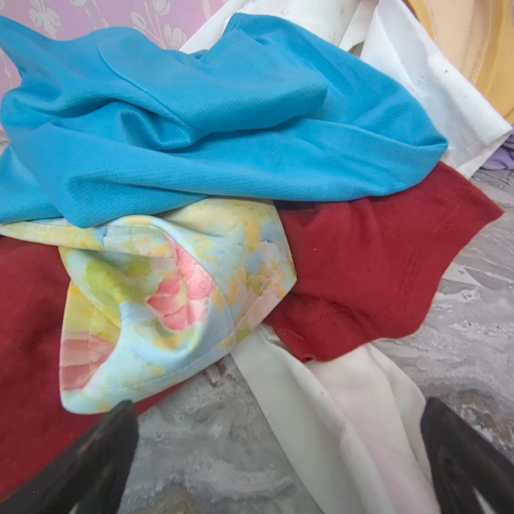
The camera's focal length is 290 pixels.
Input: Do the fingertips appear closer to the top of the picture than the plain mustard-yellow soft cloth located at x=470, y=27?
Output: No.
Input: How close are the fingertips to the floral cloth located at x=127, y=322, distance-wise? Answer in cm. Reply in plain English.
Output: Right now, the floral cloth located at x=127, y=322 is 7 cm from the gripper tips.
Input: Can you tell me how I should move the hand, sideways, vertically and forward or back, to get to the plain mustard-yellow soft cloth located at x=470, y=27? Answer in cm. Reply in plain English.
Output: In the tool frame, the plain mustard-yellow soft cloth located at x=470, y=27 is offset from the fingertips by 13 cm to the right, 13 cm up and 17 cm forward.
